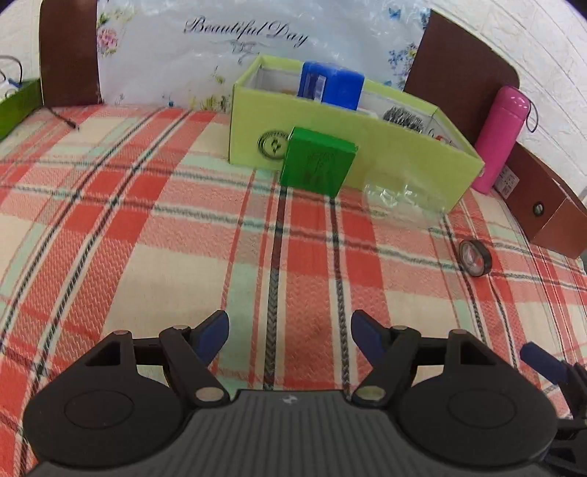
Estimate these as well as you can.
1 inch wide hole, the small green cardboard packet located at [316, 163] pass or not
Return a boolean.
false

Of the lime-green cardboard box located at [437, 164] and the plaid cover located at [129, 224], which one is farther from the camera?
the lime-green cardboard box

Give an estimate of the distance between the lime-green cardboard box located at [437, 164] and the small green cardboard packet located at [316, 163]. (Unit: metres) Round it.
about 0.13 metres

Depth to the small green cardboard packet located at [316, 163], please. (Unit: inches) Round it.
about 10 inches

